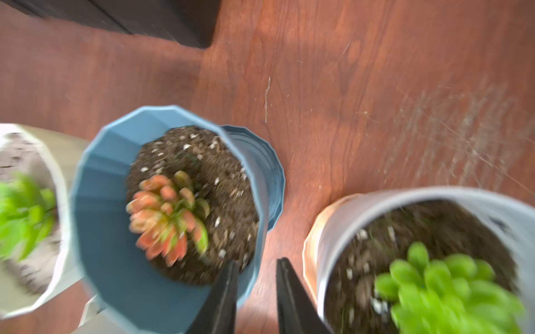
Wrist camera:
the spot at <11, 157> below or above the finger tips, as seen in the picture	Above
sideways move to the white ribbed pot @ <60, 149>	Left 14.9 cm
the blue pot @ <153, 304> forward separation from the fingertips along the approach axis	1.5 cm
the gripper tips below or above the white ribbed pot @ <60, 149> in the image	Below
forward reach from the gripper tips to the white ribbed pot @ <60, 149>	6.6 cm
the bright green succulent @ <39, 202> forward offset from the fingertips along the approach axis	6.9 cm
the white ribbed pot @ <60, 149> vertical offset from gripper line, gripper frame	Up 3.5 cm
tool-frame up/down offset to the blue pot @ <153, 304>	Down 5.7 cm
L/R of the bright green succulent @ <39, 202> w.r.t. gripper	Left
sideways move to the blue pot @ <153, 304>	Left 7.6 cm
